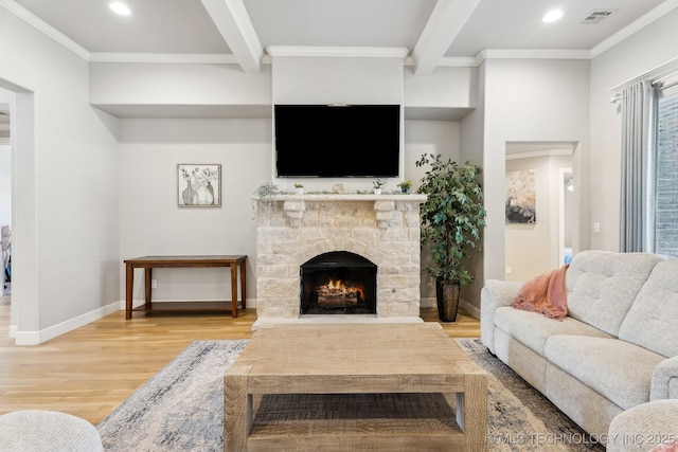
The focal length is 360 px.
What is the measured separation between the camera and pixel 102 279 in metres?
4.37

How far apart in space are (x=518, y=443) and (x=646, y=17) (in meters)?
3.81

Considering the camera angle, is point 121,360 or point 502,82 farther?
point 502,82

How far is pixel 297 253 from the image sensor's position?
3.93 m

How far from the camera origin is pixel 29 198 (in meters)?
3.44

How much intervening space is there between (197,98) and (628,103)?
14.4ft

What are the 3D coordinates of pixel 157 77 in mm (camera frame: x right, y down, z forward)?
(-2068, -1688, 4148)

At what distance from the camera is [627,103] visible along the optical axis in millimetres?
3395

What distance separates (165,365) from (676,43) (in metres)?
4.95

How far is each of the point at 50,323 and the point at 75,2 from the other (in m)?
2.98

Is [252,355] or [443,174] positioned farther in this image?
[443,174]

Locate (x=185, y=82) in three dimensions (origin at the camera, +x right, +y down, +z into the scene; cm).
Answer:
(-175, -164, 416)

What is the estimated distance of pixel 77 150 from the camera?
397 cm

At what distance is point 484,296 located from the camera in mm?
3090

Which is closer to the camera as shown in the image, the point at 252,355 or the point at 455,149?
the point at 252,355

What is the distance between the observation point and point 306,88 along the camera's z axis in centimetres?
400

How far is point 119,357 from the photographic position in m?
3.08

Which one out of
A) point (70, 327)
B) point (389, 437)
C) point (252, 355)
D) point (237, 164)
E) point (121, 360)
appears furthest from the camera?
point (237, 164)

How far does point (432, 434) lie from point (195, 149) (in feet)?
14.0

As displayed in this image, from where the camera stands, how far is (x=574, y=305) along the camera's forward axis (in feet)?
8.56

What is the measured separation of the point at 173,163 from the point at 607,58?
5118mm

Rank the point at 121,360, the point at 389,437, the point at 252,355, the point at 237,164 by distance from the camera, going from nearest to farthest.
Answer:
the point at 389,437, the point at 252,355, the point at 121,360, the point at 237,164

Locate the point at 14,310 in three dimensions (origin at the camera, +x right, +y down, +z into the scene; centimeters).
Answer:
(-313, 82, 351)
